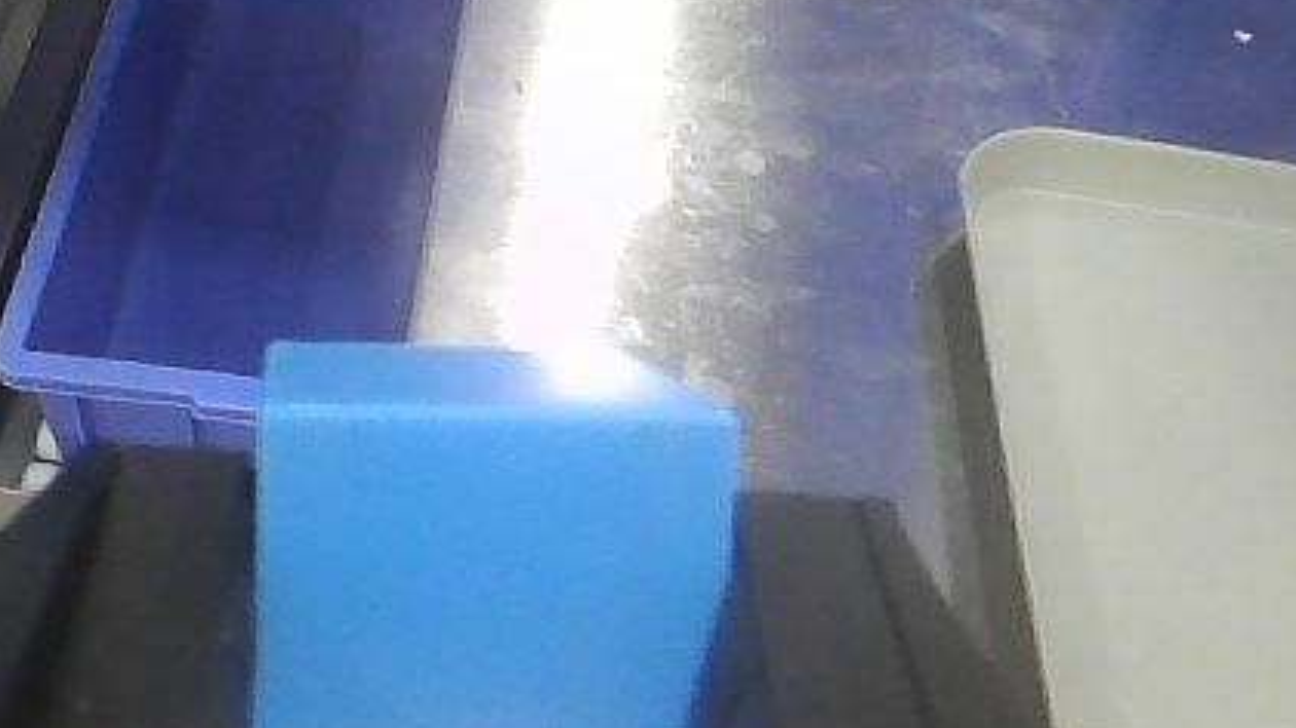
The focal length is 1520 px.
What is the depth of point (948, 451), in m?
0.360
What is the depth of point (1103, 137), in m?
0.412
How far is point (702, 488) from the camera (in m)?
0.107
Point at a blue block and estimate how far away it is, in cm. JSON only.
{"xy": [495, 525], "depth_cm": 10.6}
